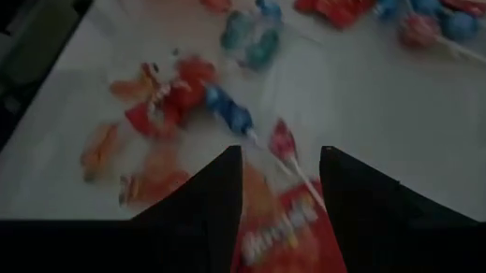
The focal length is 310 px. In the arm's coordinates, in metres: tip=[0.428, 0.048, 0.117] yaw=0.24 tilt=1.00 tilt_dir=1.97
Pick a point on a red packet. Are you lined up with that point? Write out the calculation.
Red packet: at (281, 231)
Where the gripper would land if lowered straight down: (312, 231)
Error right in the image ≈ -0.021 m
Error up in the image ≈ 0.001 m
Image right, in the arm's axes = (cos(yaw), sin(yaw)) = (cos(0.24), sin(0.24)) = (0.971, 0.238)
Image up, in the arm's axes = (-sin(yaw), cos(yaw)) = (-0.238, 0.971)
Move = error right × image right + error up × image up = -0.021 × (0.971, 0.238) + 0.001 × (-0.238, 0.971) = (-0.021, -0.004) m
Goal = tip + move = (0.428, 0.048) + (-0.021, -0.004) = (0.407, 0.044) m
Length of the move = √((-0.021)² + (-0.004)²) = 0.021 m
Lined up (within 0.02 m)? 0.021 ≥ 0.02, so no
